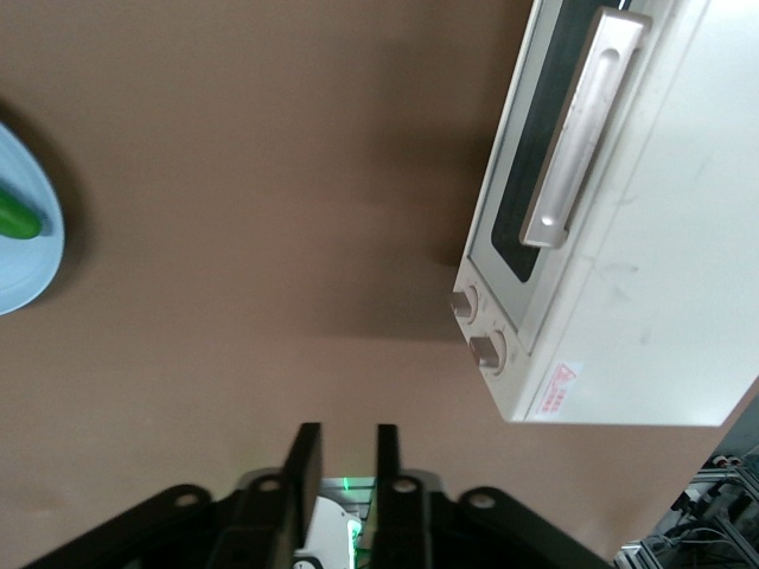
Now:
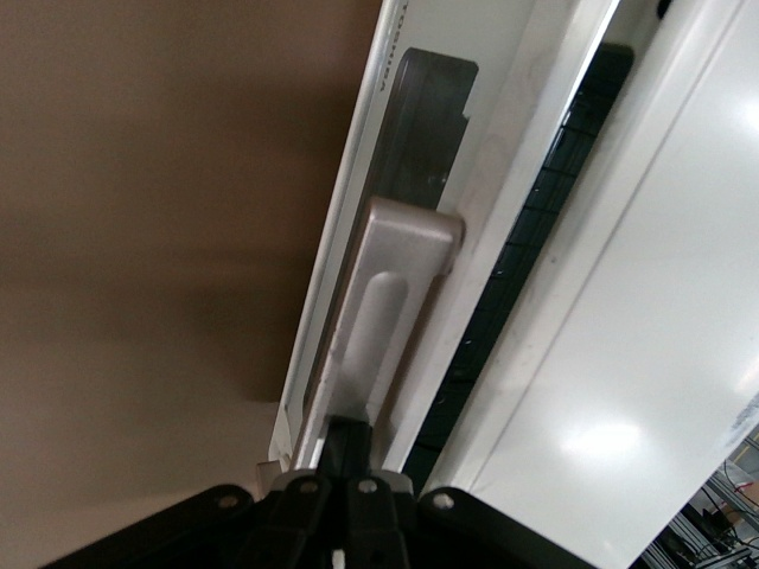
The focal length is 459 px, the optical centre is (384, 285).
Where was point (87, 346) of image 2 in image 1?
[340, 200]
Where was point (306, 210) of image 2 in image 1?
[488, 100]
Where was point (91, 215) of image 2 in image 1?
[355, 102]
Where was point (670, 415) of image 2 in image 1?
out of view
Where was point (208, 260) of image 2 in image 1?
[419, 138]
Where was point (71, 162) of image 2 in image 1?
[349, 65]
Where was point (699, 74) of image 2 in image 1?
out of view
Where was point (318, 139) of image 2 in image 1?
[499, 44]
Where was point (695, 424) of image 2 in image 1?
out of view
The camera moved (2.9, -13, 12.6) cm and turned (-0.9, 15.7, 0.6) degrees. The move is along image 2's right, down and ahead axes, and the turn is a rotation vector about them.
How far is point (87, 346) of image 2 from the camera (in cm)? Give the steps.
In image 1: (340, 200)
Lens distortion: small
With the camera's turn undone = (340, 200) rotated by (0.9, -15.7, -0.6) degrees = (205, 188)
Disparity in y = 188 − 346 = -158 px
Pixels from centre = 188 − 285 = -97 px
Depth = (focal length × move down − pixels from centre × move ahead) / disparity = (459 × (-13) − (-97) × 12.6) / (-158) = (-5967 − (-1222.2)) / (-158) = -4744.8 / (-158) = 30.0 cm
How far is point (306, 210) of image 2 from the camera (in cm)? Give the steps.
In image 1: (488, 100)
Lens distortion: small
With the camera's turn undone = (488, 100) rotated by (0.9, -15.7, -0.6) degrees = (359, 95)
Disparity in y = 95 − 210 = -115 px
Pixels from centre = 95 − 285 = -190 px
Depth = (focal length × move down − pixels from centre × move ahead) / disparity = (459 × (-13) − (-190) × 12.6) / (-115) = (-5967 − (-2394)) / (-115) = -3573 / (-115) = 31.1 cm
